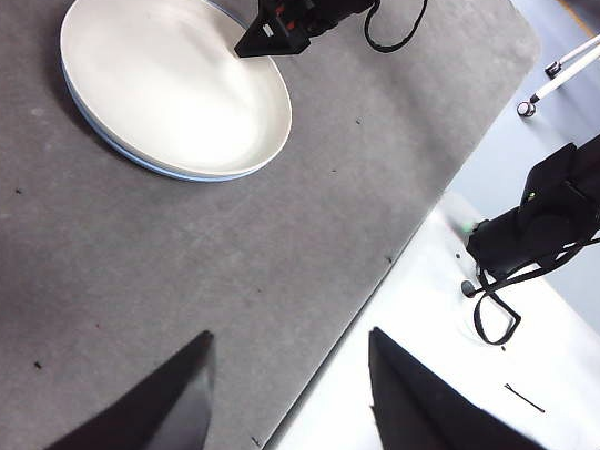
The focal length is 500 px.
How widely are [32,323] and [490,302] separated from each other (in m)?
0.448

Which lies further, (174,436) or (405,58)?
(405,58)

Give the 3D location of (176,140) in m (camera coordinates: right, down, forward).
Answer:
(-0.106, -0.073, 0.432)

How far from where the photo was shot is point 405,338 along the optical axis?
478mm

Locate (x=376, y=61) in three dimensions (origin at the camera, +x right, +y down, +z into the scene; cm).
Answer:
(9.5, -20.4, 62.9)

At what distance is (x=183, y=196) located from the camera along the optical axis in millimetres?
420

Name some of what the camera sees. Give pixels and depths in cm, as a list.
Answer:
- white plate [169,73]: 45.8 cm
- black stand [540,211]: 46.4 cm

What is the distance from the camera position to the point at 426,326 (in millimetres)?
497

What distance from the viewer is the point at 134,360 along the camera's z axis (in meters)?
0.350

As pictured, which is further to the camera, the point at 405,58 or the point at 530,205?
the point at 405,58

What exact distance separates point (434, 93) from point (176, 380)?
635 millimetres

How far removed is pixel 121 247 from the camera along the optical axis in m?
0.377

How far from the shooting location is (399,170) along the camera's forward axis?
0.570 m

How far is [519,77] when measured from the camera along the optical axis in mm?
797

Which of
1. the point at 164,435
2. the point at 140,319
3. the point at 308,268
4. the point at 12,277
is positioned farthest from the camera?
the point at 308,268

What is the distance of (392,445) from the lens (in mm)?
101

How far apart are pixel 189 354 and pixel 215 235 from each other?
319 millimetres

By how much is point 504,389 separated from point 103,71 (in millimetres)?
482
